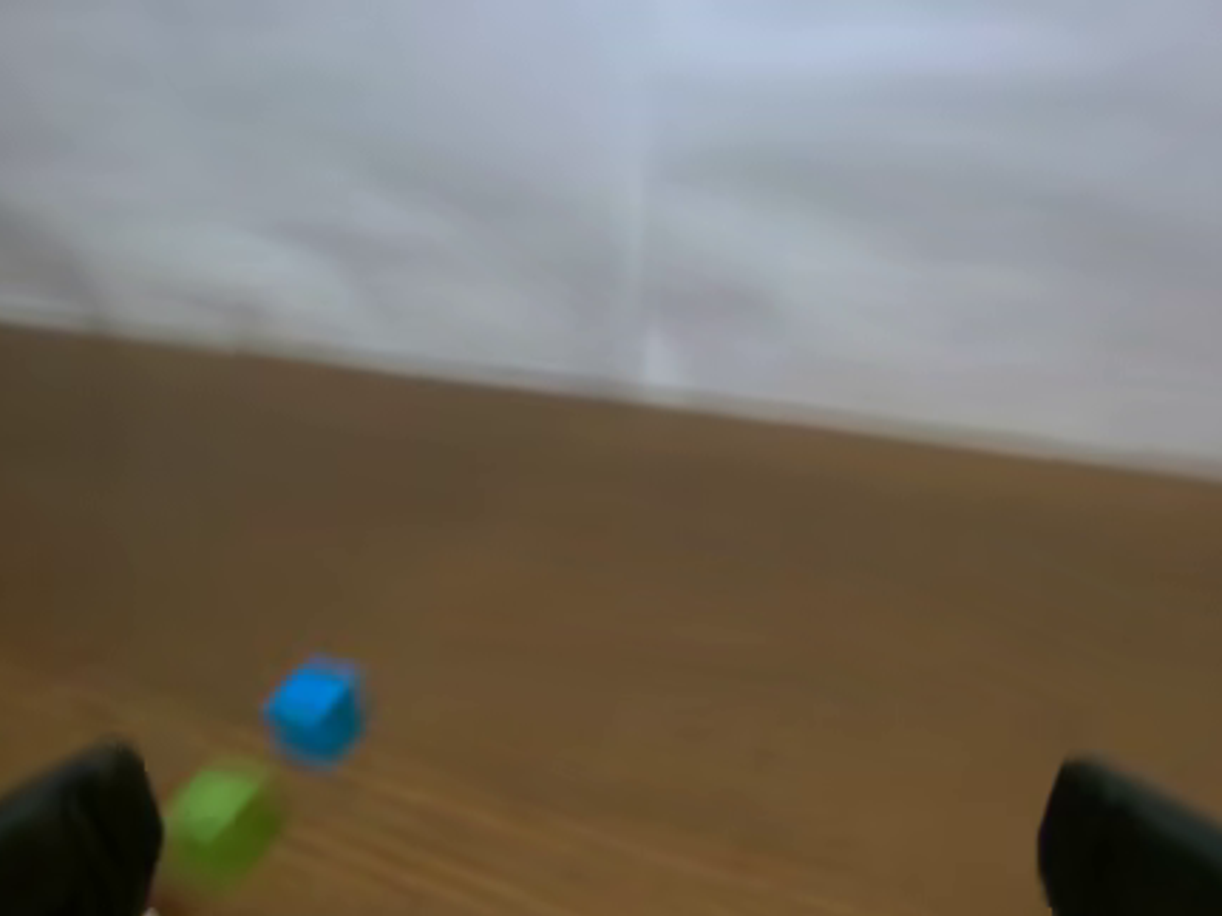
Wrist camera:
### Does the small blue cube at [310, 710] measure less than 90 mm from side to side?
yes

### Is the small blue cube at [310, 710] farther from the camera than the green cube at [222, 820], or is it the other way around?
It would be the small blue cube.

